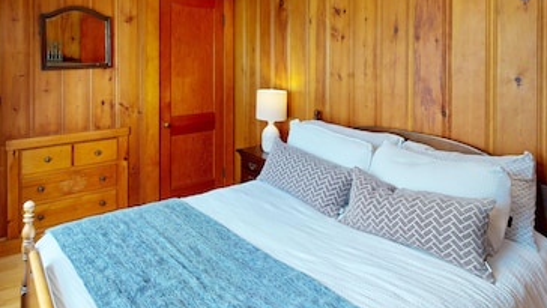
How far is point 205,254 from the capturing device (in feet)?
5.48

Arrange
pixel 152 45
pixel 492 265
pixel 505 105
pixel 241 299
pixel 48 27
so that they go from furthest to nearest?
pixel 152 45, pixel 48 27, pixel 505 105, pixel 492 265, pixel 241 299

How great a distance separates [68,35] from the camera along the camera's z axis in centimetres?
288

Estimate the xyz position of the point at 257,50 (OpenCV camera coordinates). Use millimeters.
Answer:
(-164, -980, 3633)

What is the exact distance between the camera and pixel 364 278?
1580 millimetres

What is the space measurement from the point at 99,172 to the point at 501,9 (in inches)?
116

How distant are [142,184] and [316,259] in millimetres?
2224

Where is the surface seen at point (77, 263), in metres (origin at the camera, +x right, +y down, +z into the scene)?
(-0.77, 0.42, 1.51)

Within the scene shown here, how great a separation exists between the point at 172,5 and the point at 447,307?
3091 millimetres

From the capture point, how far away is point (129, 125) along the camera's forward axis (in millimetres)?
3327

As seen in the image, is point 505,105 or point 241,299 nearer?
point 241,299

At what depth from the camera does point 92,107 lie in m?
3.08

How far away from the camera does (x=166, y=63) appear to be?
3.46m

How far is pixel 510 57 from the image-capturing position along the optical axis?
2214mm

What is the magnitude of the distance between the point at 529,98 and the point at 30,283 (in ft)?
8.09

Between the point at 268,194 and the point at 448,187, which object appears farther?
the point at 268,194

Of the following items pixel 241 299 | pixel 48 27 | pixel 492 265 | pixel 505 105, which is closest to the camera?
pixel 241 299

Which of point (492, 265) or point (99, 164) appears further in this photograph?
point (99, 164)

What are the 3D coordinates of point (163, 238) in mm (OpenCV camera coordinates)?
(-505, 371, 1779)

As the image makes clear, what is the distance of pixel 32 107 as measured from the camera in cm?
277

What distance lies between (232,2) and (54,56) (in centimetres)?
178

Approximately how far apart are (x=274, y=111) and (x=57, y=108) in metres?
1.72

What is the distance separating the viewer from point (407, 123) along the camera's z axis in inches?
105
